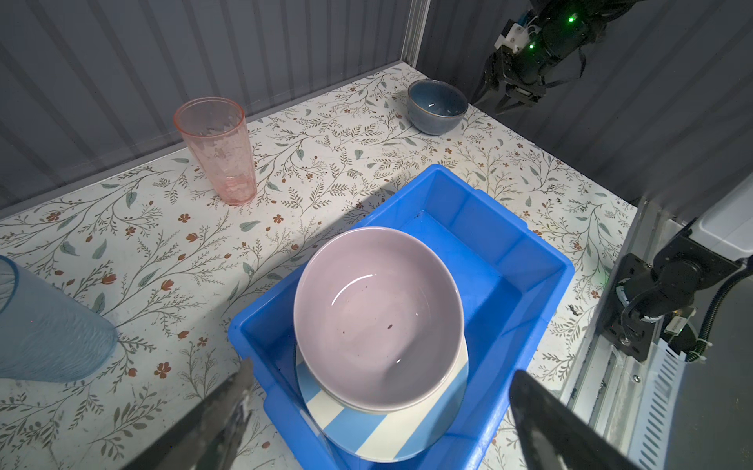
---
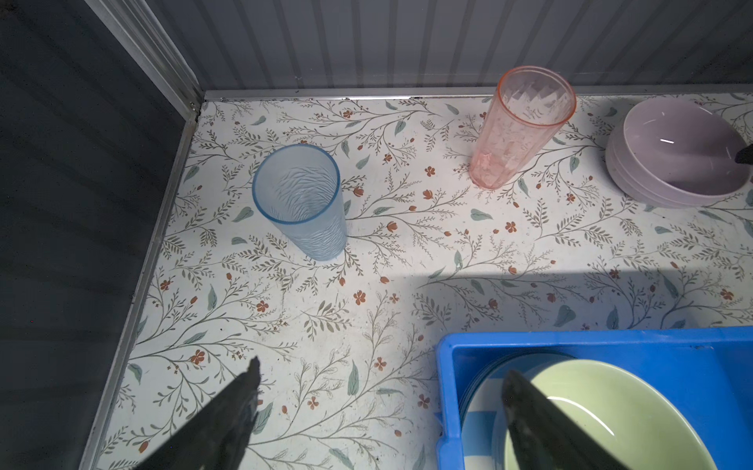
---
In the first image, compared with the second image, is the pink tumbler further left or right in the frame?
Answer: Left.
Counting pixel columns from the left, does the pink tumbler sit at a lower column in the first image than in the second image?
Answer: Yes.
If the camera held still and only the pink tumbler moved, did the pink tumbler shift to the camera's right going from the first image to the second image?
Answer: Yes.
